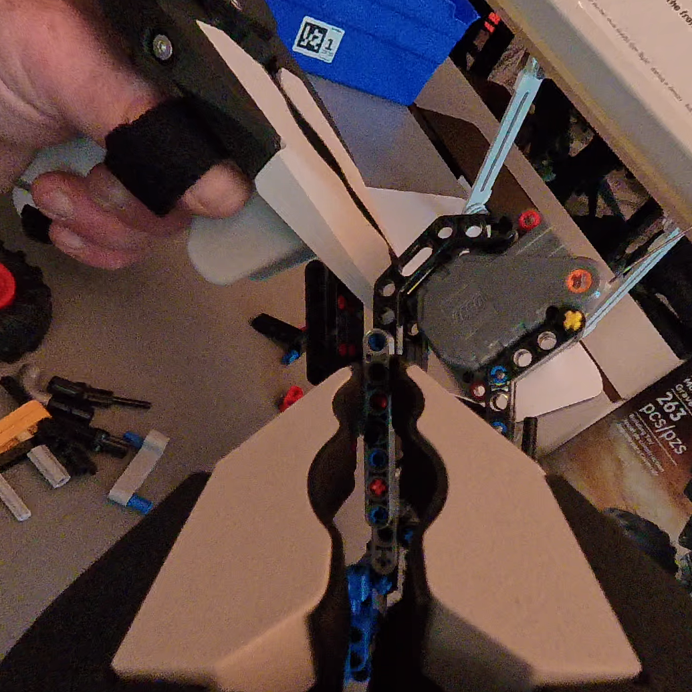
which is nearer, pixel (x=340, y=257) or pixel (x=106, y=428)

pixel (x=340, y=257)

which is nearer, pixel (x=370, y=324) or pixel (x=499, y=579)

pixel (x=499, y=579)

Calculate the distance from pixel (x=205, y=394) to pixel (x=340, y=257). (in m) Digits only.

0.126

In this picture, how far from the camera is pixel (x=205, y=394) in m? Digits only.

0.266

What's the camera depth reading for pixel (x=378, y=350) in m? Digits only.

0.147

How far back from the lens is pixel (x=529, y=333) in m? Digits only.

0.150

